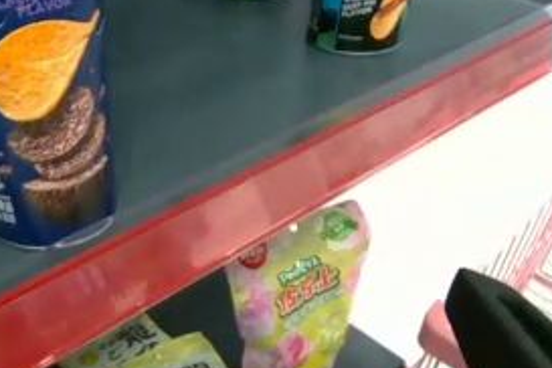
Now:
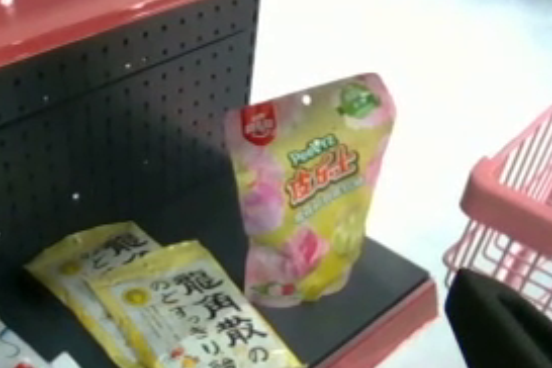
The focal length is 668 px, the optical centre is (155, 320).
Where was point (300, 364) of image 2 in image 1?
out of view
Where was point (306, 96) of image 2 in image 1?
[293, 225]
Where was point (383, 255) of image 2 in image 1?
[364, 344]
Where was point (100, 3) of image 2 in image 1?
[125, 300]
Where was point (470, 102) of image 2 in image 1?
[465, 142]
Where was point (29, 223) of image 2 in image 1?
hidden
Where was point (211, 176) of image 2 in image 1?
hidden
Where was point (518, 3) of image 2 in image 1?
hidden
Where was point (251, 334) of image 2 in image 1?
out of view
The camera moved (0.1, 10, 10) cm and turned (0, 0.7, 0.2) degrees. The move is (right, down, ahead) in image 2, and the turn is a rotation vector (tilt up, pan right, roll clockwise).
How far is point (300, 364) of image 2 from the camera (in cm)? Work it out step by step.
Same point in image 1: out of view, so can't triangulate
Depth by eye ~ 60.9 cm
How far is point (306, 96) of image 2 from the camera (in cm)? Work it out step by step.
Same point in image 1: (293, 225)
Lens distortion: small
Corrected for the turn = (293, 225) rotated by (0, -0.7, -0.2) degrees = (284, 225)
Shift in y = 225 - 96 = 129 px
Pixels from centre = 225 - 320 = -95 px
Depth = (focal length * move down - pixels from centre * move ahead) / shift = (668 * 10 - (-95) * 10) / 129 = (6680 - (-950)) / 129 = 7630 / 129 = 59.1 cm
